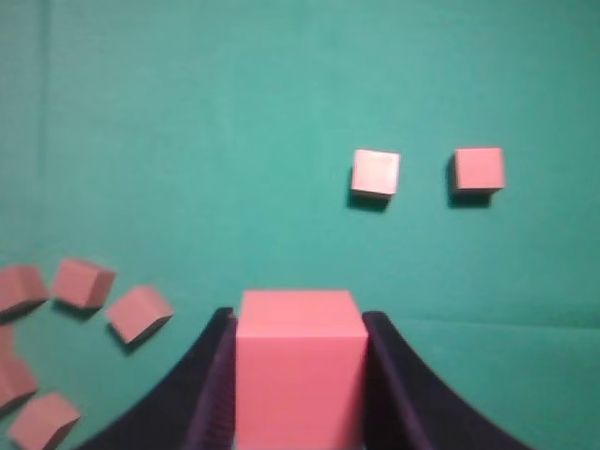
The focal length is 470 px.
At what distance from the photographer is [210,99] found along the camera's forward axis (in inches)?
15.65

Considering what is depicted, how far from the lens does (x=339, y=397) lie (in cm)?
10.6

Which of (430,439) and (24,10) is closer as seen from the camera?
(430,439)

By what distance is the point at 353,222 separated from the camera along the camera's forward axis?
1.222ft

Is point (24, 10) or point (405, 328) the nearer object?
point (405, 328)

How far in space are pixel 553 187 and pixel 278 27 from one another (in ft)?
0.845

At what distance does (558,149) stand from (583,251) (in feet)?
0.260

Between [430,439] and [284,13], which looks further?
[284,13]

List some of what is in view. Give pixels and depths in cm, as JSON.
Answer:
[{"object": "bunched cubes", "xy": [140, 313], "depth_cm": 35.2}]

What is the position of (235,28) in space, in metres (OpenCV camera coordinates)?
(-0.056, -0.171, 0.401)

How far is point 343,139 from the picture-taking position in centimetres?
38.0

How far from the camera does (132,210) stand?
391mm

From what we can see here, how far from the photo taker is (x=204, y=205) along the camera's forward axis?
38.8 centimetres

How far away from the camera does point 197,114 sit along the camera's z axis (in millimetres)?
397

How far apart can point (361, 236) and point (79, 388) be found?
25.5 cm

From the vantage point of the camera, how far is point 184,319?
0.379 meters

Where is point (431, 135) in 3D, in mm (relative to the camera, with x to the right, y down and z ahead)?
(106, -71, 372)

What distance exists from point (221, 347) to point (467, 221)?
0.304m
